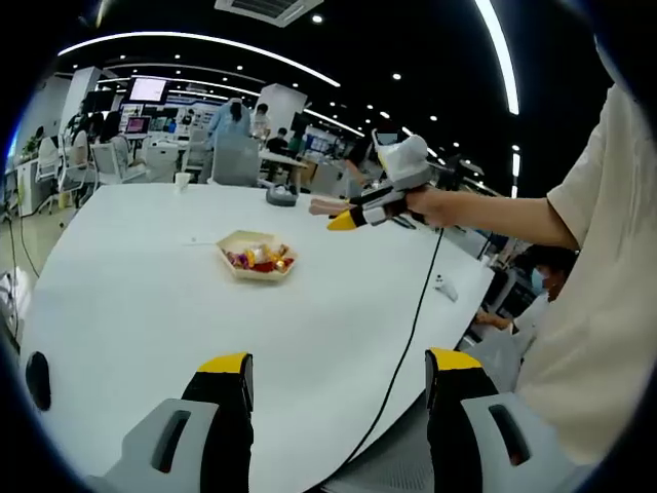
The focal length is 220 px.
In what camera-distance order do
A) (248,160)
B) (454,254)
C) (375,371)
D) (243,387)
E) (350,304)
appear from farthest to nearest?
(248,160)
(454,254)
(350,304)
(375,371)
(243,387)

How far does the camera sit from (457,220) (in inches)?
11.78

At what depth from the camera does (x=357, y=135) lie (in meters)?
5.43

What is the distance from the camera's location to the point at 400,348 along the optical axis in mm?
428

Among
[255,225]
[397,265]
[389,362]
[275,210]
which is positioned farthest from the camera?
[275,210]

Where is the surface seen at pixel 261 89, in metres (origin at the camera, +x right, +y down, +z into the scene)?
(-2.114, -4.674, 4.696)

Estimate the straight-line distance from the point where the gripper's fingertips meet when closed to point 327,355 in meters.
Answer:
0.27

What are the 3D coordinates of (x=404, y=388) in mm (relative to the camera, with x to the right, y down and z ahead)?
(129, 250, 330)

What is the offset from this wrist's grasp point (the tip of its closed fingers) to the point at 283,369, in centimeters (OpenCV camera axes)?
(-7.8, 13.3, 17.7)

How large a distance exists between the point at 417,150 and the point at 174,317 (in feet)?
1.54

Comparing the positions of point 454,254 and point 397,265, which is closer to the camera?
point 397,265

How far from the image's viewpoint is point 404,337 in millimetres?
463

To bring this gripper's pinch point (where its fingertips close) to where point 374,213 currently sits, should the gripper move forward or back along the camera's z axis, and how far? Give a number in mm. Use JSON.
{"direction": "forward", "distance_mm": 192}

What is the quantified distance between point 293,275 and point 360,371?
289 mm

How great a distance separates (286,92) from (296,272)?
594.9 centimetres

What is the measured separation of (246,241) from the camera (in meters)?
0.59

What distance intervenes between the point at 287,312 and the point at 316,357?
0.378 ft

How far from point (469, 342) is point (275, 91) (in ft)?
20.39

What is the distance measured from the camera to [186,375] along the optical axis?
218mm

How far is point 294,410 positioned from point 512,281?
3.18 m

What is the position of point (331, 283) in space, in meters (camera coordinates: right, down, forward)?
(-0.010, 0.082, 0.566)

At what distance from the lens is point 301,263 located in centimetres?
60.5

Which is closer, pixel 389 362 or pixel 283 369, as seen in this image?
pixel 283 369

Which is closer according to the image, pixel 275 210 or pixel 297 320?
pixel 297 320

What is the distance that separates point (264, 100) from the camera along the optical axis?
4.59 metres

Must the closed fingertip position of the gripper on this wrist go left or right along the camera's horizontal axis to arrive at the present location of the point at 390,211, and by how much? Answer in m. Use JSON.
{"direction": "right", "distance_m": 0.085}

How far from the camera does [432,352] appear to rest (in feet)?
0.32
